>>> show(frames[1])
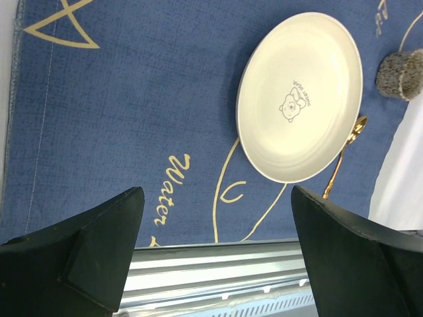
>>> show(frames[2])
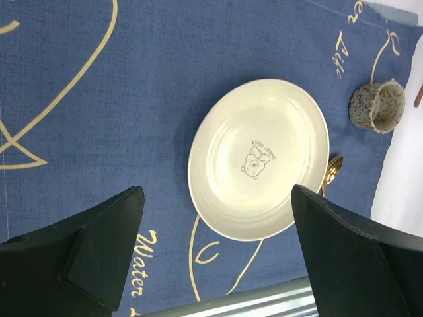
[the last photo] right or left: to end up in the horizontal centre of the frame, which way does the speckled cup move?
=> left
